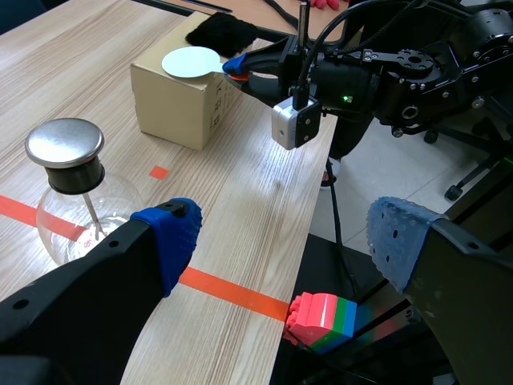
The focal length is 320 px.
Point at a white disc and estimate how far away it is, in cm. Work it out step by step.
Location: (187, 62)
Opposite edges: (162, 62), (219, 62)
Size in pixels = 219 − 162 = 57 px
Actual size ≈ 7.0 cm
Distance from the camera = focal length × actual size ÷ size in pixels = 320 × 7.0 ÷ 57 = 39.3 cm
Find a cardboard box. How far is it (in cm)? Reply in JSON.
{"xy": [179, 110], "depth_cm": 39.7}
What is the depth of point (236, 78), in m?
0.365
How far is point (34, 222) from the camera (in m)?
0.344
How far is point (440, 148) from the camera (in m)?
1.734
